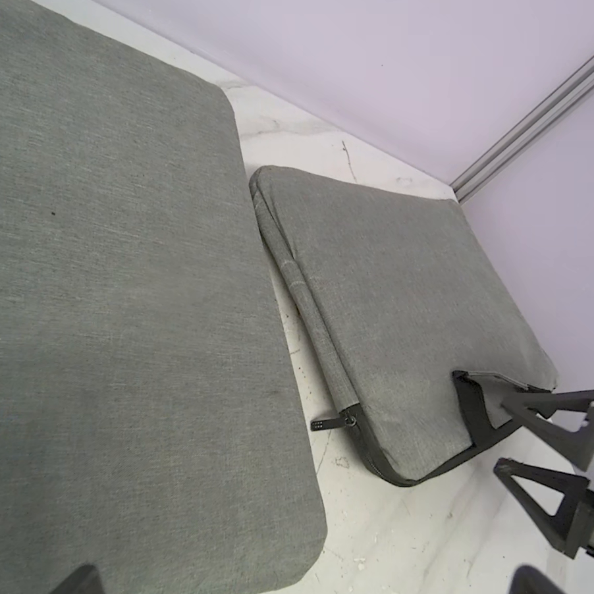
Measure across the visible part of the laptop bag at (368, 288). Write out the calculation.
Physical span ≈ 30.9 cm
Opposite edges: (300, 172), (469, 459)
Apparent span = √((469 - 300)² + (459 - 172)²) = 333 px
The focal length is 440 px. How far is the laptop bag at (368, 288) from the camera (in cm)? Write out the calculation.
Depth = focal length × physical span / apparent span = 440 × 30.9 / 333 = 40.8 cm
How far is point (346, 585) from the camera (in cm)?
31.4
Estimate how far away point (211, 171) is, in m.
0.350
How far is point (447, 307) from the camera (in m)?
0.508
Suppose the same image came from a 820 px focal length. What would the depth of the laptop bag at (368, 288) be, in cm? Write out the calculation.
Depth = focal length × physical span / apparent span = 820 × 30.9 / 333 = 76.1 cm
